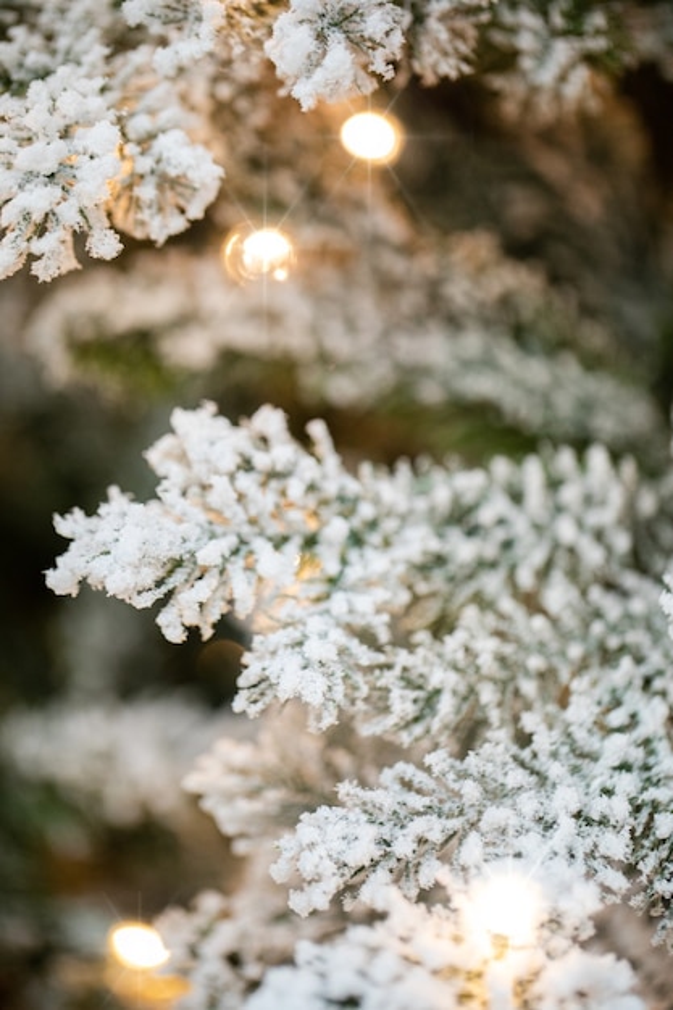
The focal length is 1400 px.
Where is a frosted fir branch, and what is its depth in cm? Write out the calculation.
Location: (344, 547)
Opposite edges: (58, 562), (630, 542)
Size in the image = sqrt((630 - 58)^2 + (562 - 542)^2) = 572 px
True size: about 18.0 cm
Distance = focal length * true size / size in the image = 1400 * 18.0 / 572 = 44.1 cm
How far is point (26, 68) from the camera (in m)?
0.44
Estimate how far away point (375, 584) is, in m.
0.45
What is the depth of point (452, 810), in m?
0.40
